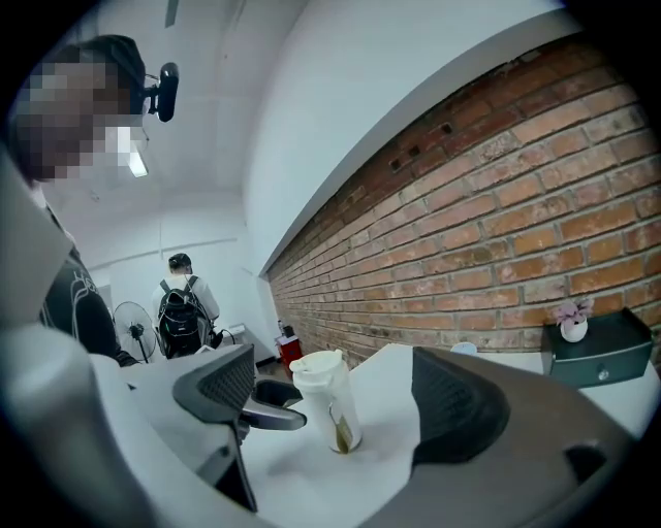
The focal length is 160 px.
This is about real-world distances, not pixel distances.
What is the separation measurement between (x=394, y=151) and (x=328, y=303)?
82.4 centimetres

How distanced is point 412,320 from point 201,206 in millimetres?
3133

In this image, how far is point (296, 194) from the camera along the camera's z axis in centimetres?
72.8

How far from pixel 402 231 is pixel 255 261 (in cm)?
210.4

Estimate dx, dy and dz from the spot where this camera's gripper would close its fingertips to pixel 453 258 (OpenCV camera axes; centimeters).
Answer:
(34.4, -8.2, 24.9)

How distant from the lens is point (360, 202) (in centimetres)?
59.3

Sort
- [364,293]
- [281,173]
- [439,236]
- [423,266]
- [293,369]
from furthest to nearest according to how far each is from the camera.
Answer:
[281,173] > [364,293] > [423,266] > [439,236] > [293,369]

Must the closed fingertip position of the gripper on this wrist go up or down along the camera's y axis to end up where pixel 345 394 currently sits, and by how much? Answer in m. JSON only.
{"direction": "down", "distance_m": 0.138}

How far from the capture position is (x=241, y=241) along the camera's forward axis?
2.352m

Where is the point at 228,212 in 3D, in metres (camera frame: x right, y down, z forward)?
(-1.717, -0.956, 2.305)

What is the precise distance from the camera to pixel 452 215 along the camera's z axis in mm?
337

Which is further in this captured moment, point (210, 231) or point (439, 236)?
point (210, 231)

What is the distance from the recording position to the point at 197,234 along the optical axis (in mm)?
2002

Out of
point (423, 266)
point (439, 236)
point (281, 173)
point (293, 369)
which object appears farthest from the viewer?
point (281, 173)

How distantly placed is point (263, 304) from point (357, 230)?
2162mm

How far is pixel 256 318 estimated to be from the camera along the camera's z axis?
7.446ft

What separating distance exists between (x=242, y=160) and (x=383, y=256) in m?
2.570

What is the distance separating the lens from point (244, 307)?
2205 mm

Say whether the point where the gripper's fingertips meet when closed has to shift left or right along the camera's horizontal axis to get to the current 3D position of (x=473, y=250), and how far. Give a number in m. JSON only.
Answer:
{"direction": "right", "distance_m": 0.370}

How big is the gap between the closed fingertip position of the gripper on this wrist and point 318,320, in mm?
1048

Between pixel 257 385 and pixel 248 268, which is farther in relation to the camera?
pixel 248 268

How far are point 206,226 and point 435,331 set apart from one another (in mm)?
2993

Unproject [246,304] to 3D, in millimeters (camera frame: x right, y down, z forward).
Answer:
(-1294, 560, 2228)

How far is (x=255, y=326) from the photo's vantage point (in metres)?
2.235

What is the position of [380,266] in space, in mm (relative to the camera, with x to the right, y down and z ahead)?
(194, -8, 574)

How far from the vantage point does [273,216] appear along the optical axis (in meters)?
1.105

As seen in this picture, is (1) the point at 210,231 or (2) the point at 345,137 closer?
(2) the point at 345,137
